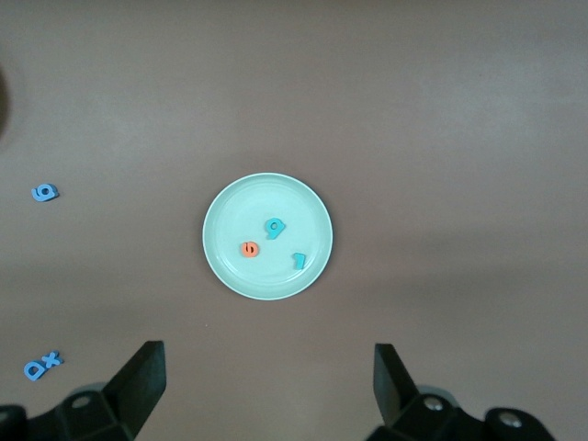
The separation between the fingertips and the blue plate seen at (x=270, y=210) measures 40 cm.
